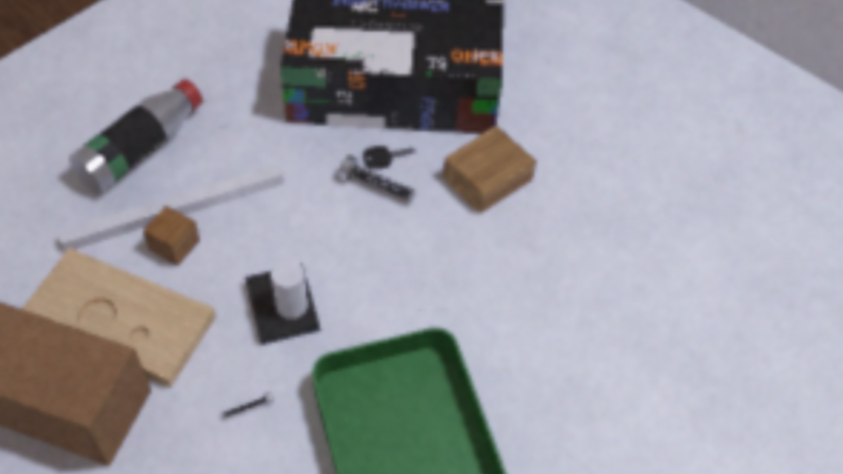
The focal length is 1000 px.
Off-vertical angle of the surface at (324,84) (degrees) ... 1 deg
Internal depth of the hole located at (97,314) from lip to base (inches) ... 0.2 in
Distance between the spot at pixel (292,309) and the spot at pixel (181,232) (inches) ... 4.7 in
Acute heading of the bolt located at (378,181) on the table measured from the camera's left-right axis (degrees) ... 27 deg
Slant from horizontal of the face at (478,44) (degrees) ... 0 deg
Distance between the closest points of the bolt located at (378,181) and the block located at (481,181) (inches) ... 1.3 in
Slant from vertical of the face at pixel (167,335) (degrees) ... 90 deg
